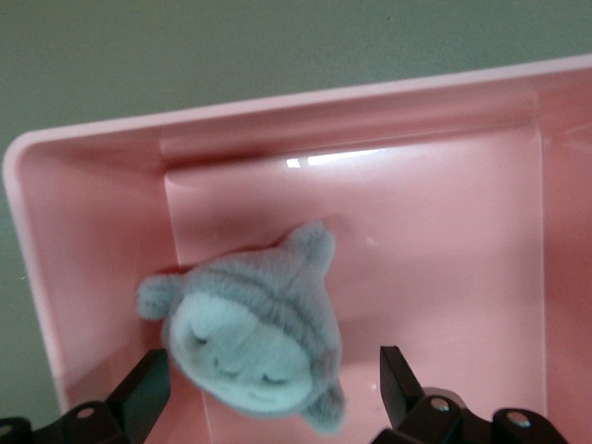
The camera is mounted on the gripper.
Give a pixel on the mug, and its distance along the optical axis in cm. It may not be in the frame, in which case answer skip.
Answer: skip
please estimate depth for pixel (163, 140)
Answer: Close to 13.6 cm.
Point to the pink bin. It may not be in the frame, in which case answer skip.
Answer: (278, 103)
